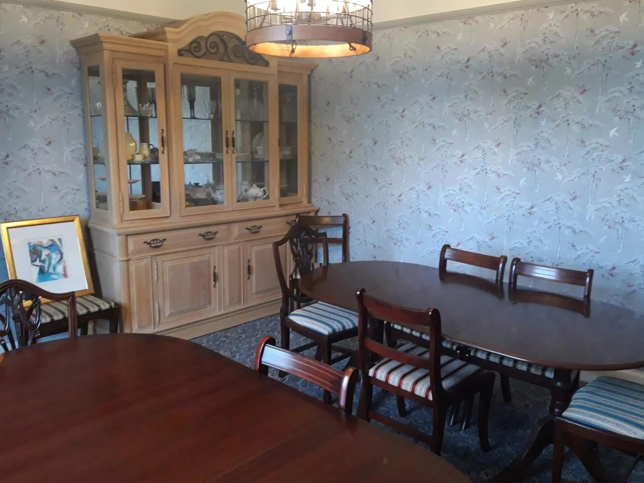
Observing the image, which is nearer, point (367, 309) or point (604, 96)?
point (367, 309)

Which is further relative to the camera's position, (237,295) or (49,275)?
(237,295)

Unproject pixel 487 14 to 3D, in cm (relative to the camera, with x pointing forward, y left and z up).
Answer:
(333, -105, 143)

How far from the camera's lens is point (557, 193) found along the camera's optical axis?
317 centimetres

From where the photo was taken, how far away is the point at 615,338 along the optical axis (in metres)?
2.06

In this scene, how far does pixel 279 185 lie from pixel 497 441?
2.48 m

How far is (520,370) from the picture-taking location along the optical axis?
225cm

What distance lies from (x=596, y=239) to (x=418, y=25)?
1867 mm

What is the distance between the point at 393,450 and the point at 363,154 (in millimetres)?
3105

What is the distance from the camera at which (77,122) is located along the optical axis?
3.46 metres

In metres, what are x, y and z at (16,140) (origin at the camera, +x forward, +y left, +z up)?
(3.23, 1.82, 0.61)

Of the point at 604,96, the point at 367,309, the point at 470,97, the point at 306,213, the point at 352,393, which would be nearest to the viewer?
the point at 352,393

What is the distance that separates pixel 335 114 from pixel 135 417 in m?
3.30

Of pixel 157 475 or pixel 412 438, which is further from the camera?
pixel 412 438

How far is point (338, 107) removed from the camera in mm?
4282

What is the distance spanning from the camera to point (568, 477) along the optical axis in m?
2.32

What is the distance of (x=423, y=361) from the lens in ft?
6.88

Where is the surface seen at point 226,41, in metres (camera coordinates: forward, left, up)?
(3.75, 0.67, 1.40)

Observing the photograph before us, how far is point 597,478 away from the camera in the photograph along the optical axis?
204 cm

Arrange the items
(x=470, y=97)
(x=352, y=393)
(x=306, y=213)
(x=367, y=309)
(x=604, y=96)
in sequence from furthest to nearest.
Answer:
(x=306, y=213)
(x=470, y=97)
(x=604, y=96)
(x=367, y=309)
(x=352, y=393)

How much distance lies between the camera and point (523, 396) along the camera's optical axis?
10.1 feet

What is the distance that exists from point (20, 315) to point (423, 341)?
179 cm

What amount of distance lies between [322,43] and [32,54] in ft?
6.15
